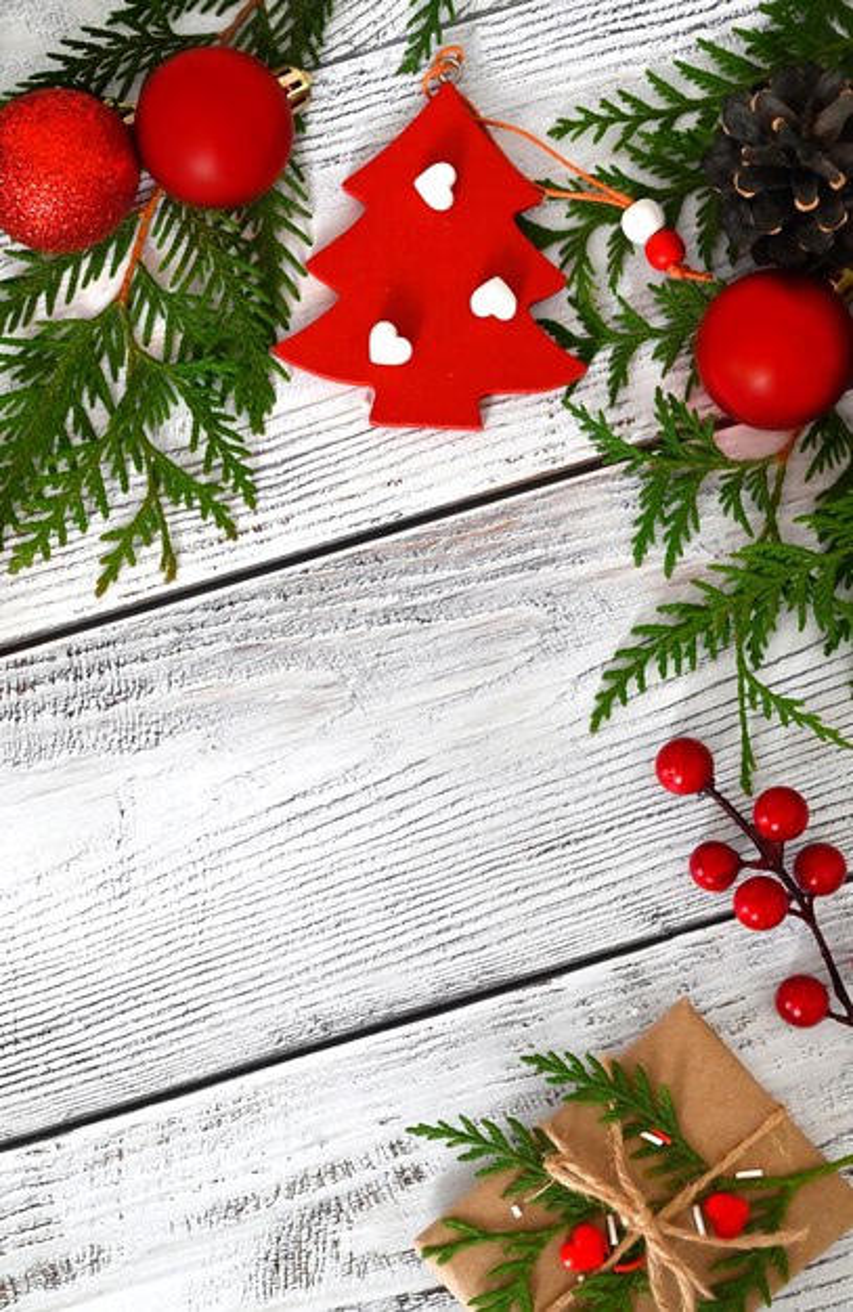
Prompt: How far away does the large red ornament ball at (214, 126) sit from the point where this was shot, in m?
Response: Around 0.54 m.

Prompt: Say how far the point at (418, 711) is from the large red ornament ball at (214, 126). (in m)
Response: Around 0.16 m.

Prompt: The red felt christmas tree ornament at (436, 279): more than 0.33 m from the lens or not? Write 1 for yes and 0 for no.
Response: 1

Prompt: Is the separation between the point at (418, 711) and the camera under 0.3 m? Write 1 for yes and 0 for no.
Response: 0

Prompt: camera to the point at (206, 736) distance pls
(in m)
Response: Around 0.57 m.

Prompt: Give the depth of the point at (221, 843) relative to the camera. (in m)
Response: Around 0.57 m.

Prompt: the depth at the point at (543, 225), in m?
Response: Around 0.57 m.

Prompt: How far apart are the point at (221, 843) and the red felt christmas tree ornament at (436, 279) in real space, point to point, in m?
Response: Around 0.16 m.

